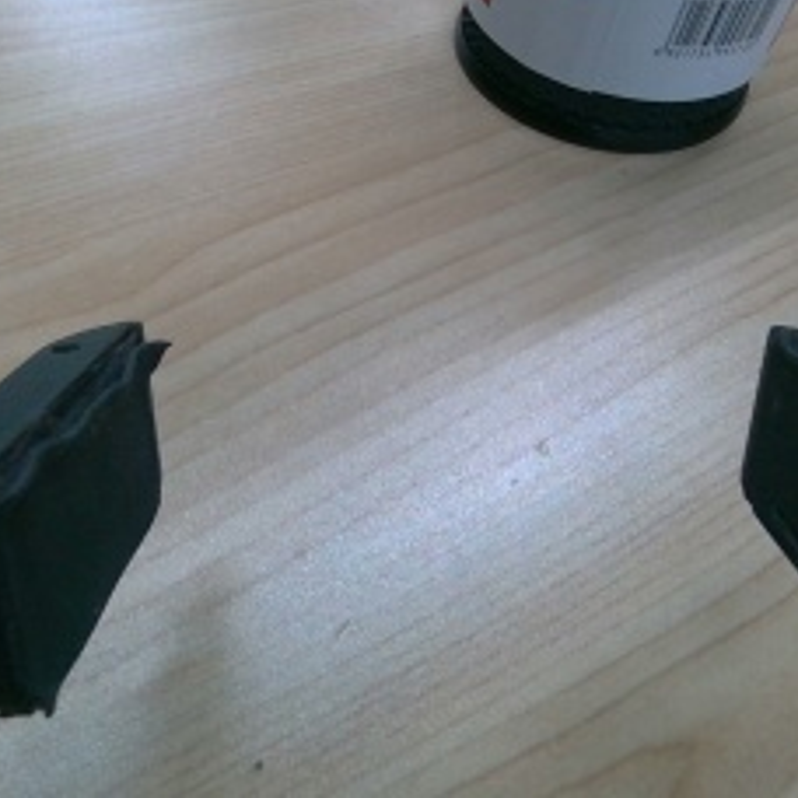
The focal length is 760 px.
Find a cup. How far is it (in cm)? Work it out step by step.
Position in the image: (617, 47)
Edge pixels: (456, 56), (764, 56)
Span in the image = 764 − 456 = 308 px
Physical span ≈ 7.7 cm
Depth = focal length × physical span / span in the image = 760 × 7.7 / 308 = 19.0 cm
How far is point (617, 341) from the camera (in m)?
0.162
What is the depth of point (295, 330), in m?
0.156
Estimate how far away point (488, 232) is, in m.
0.175
